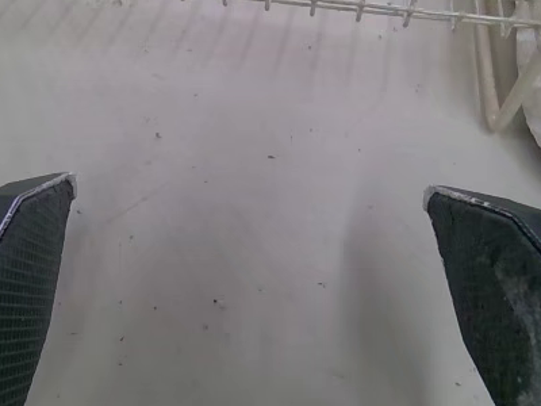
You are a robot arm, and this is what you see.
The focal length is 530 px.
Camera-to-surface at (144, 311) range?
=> 12 centimetres
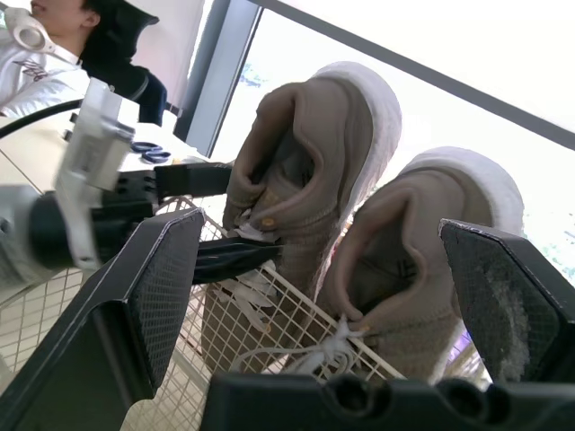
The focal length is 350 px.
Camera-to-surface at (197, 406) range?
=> 27 centimetres
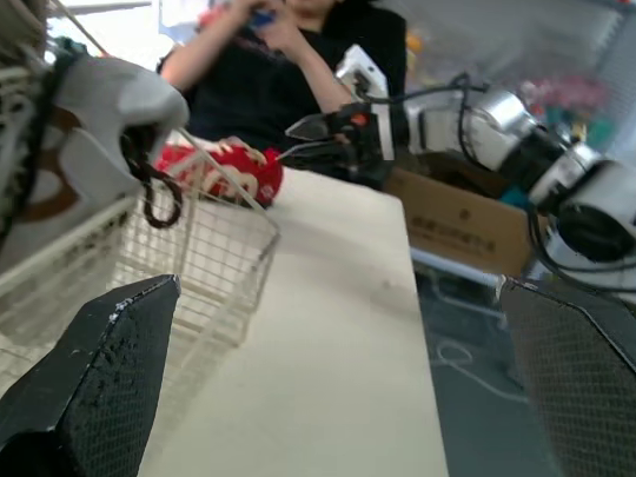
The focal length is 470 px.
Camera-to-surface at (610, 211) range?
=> 39 centimetres
